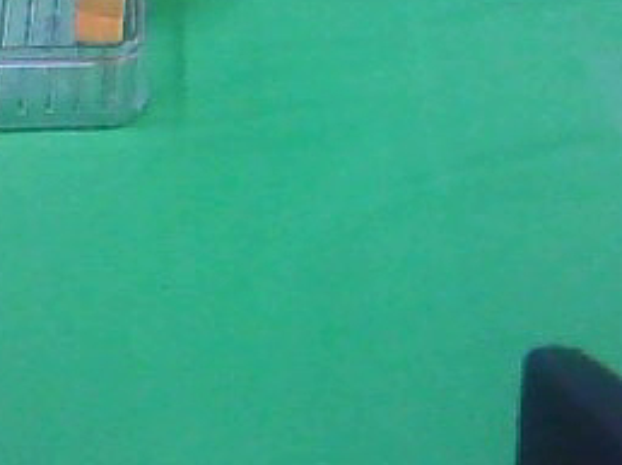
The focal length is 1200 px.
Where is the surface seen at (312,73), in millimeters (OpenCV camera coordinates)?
(1, -64, 481)

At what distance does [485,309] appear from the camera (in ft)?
1.383

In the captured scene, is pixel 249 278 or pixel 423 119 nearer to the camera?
pixel 249 278

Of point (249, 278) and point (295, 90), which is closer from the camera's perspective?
point (249, 278)

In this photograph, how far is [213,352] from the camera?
0.403 m

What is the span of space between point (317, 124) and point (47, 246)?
0.379ft

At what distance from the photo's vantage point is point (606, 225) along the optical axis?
0.446 meters

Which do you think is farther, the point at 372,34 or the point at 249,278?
the point at 372,34

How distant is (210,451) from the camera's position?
0.383 meters

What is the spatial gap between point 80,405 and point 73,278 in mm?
50

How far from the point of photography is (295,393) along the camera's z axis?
39.7 cm

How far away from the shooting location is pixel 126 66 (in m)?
0.443

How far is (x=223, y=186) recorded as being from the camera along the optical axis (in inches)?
17.55

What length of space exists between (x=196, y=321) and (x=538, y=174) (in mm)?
141

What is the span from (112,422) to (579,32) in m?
0.253

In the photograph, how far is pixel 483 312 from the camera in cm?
42.1

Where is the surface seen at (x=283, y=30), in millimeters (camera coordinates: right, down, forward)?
(-11, -84, 495)

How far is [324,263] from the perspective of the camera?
42.8 centimetres

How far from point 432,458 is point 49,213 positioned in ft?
0.522

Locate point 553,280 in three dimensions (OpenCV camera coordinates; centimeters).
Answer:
(8.2, 1.6, 43.0)

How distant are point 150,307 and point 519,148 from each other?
0.154 meters
